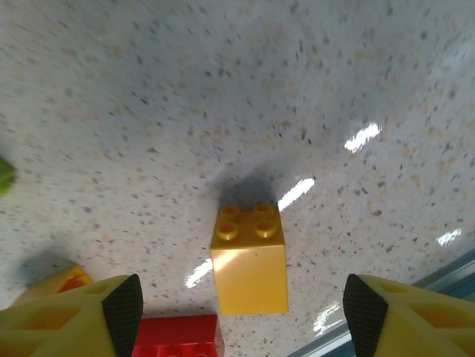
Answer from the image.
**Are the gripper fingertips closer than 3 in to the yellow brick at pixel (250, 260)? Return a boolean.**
true

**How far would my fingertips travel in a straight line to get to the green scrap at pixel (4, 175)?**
13.1 cm

